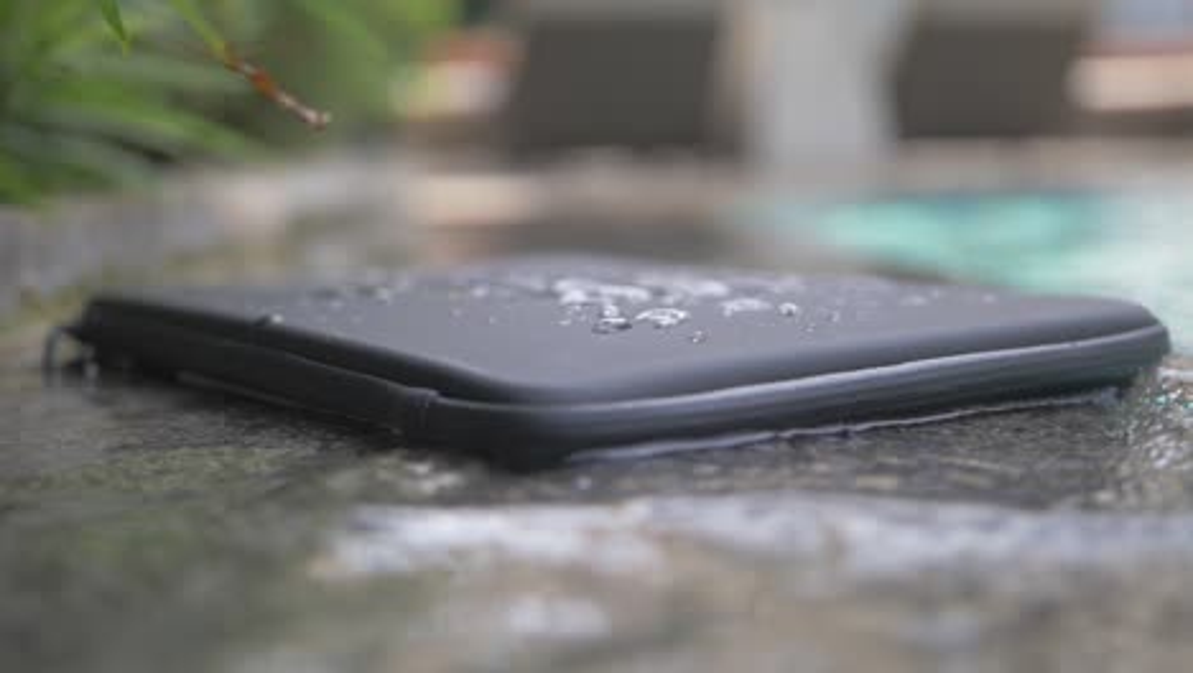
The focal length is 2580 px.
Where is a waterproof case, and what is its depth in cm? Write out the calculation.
Location: (618, 350)
Opposite edges: (75, 335), (1161, 350)
Apparent size = √((1161 - 75)² + (350 - 335)²) = 1086 px
Real size ≈ 37.0 cm
Depth = focal length × real size / apparent size = 2580 × 37.0 / 1086 = 87.9 cm
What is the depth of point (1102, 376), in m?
0.916
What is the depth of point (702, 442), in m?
0.809
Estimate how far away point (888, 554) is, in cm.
70.1
